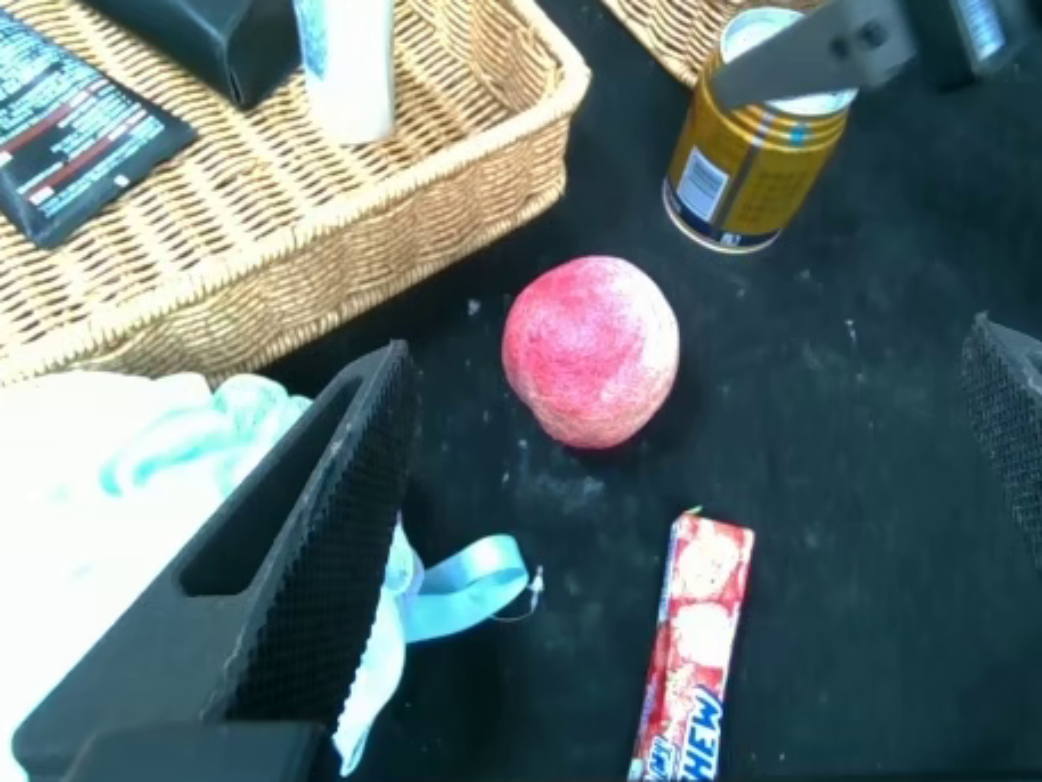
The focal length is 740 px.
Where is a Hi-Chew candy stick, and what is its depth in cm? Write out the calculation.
Position in the image: (696, 644)
Edges: (655, 644), (729, 657)
Size in the image = √((729 − 655)² + (657 − 644)²) = 75 px
True size ≈ 2.7 cm
Distance = focal length × true size / size in the image = 740 × 2.7 / 75 = 26.6 cm
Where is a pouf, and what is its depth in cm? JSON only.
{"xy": [51, 450], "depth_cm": 17.8}
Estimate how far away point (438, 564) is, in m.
0.27
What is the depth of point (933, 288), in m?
0.38
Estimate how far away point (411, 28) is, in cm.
37.2
